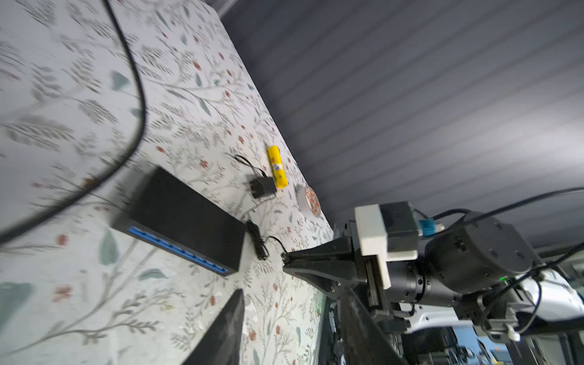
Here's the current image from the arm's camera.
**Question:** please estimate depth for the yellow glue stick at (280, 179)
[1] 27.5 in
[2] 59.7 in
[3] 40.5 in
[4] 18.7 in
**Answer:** 4

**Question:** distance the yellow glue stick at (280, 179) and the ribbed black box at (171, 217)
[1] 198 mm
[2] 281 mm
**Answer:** 2

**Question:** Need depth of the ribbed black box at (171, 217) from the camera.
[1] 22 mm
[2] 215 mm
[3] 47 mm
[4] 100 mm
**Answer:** 2

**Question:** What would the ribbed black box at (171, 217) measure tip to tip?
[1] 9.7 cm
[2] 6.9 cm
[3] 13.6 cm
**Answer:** 3

